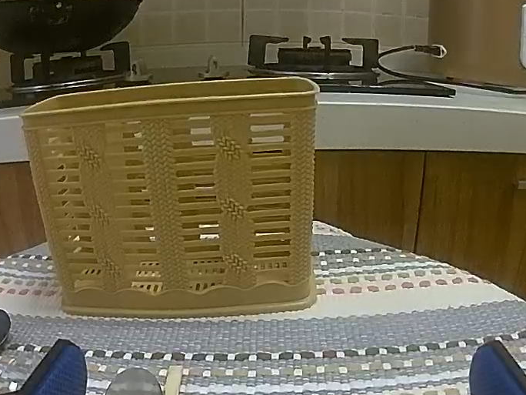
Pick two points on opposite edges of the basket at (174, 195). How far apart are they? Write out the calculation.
Real size ≈ 15.8 cm
Edges: (168, 83), (180, 315)
Size in pixels = √((180 − 168)² + (315 − 83)²) = 232 px
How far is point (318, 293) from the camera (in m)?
0.33
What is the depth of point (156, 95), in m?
0.31
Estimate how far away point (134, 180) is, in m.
0.27
